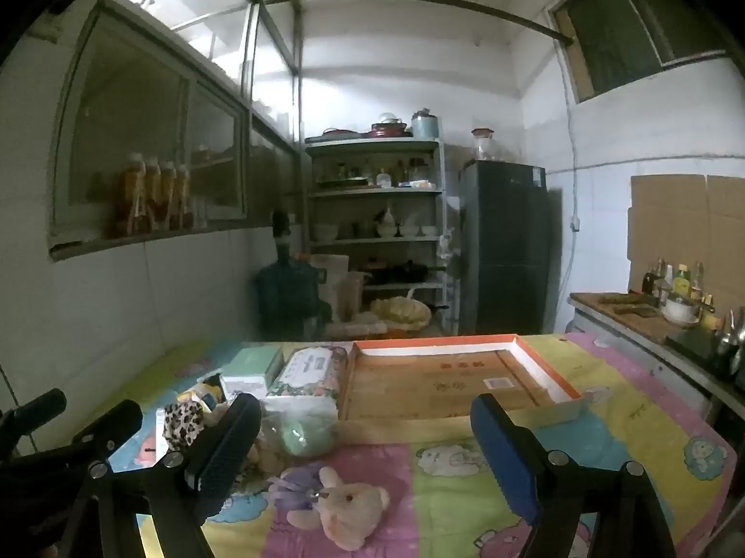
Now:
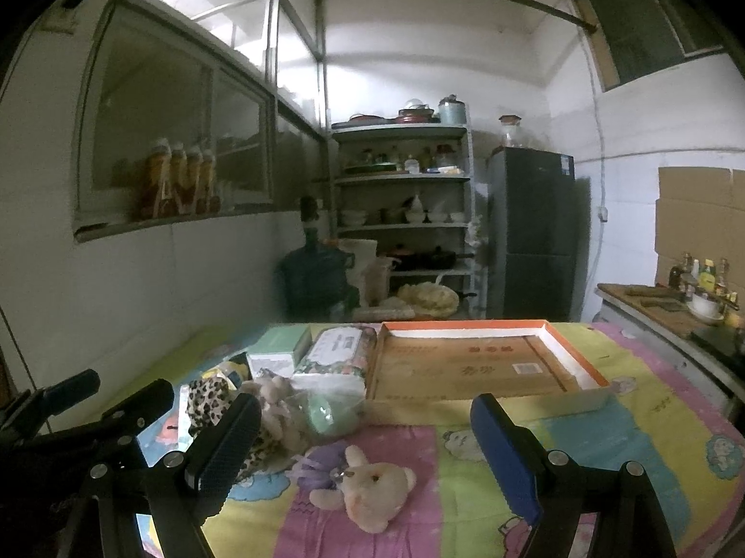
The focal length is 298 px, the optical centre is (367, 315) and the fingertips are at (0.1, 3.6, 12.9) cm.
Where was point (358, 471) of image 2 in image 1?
[332, 491]
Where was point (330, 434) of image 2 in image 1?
[305, 456]
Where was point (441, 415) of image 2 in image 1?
[414, 433]
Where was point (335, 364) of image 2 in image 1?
[307, 385]
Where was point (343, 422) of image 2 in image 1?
[317, 443]
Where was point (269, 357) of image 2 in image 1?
[242, 379]
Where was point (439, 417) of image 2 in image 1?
[413, 435]
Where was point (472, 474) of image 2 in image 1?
[448, 490]
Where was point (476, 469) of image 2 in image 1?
[452, 484]
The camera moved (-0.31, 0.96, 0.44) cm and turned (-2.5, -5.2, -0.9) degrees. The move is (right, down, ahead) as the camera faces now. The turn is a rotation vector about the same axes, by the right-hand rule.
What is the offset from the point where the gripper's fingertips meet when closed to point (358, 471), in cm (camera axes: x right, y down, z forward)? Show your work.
Same point in image 1: (332, 491)
Lens distortion: too large to triangulate
Estimated depth ~ 20.0 cm
Right of the camera ~ -0.7 cm
Down from the camera ~ 11.6 cm
Offset = (right, down, depth) - fingertips = (-0.7, 11.6, 20.0) - (0.1, 3.6, 12.9) = (-0.8, 8.0, 7.1) cm
If I closed now, would that point be between the fingertips? no
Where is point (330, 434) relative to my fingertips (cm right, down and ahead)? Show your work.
Same point in image 1: (305, 456)
Lens distortion: too large to triangulate
Estimated depth ~ 27.8 cm
Right of the camera ~ -3.7 cm
Down from the camera ~ 11.9 cm
Offset = (right, down, depth) - fingertips = (-3.7, 11.9, 27.8) - (0.1, 3.6, 12.9) = (-3.8, 8.3, 14.9) cm
If I closed now, would that point be between the fingertips? no
